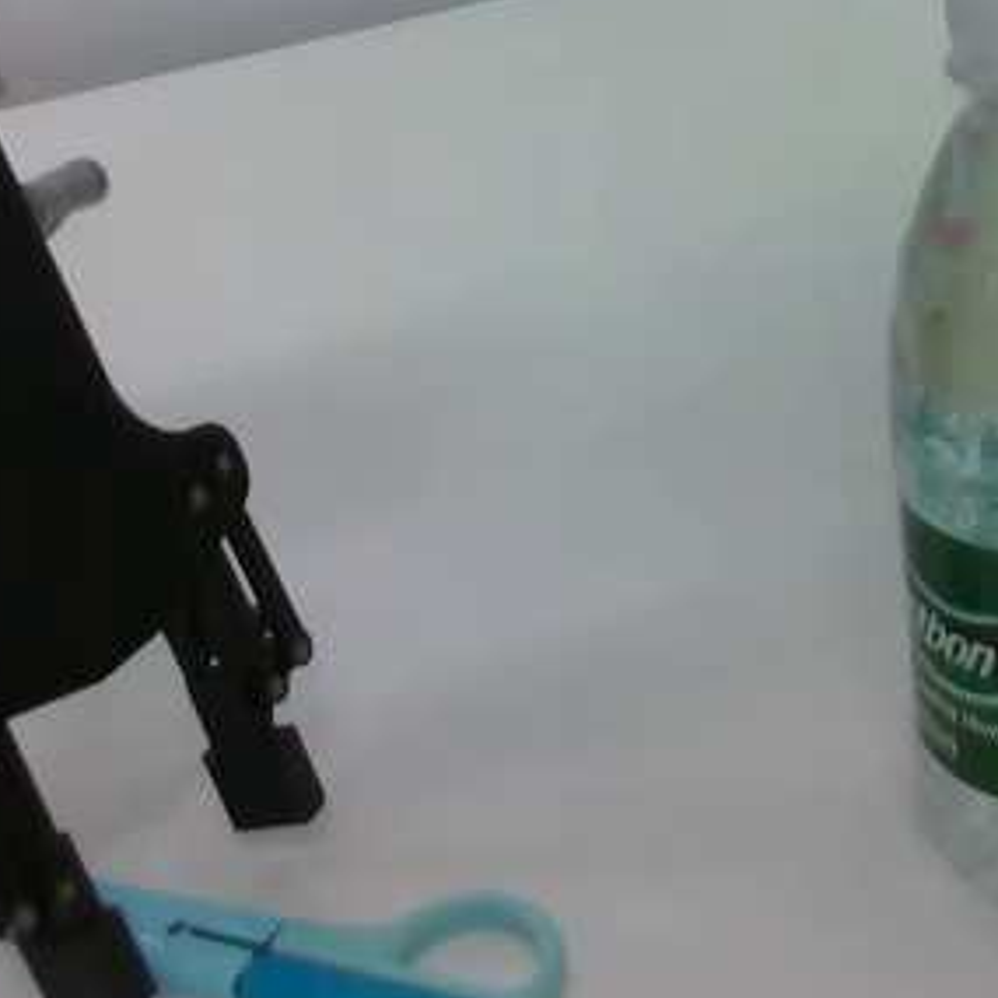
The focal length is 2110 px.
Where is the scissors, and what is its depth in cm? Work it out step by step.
Location: (299, 975)
Edges: (143, 954), (563, 965)
Size in pixels = √((563 - 143)² + (965 - 954)²) = 420 px
Physical size ≈ 7.8 cm
Depth = focal length · physical size / size in pixels = 2110 · 7.8 / 420 = 39.2 cm
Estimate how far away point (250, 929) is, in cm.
40.1
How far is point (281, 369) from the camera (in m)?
0.618
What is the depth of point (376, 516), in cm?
54.0
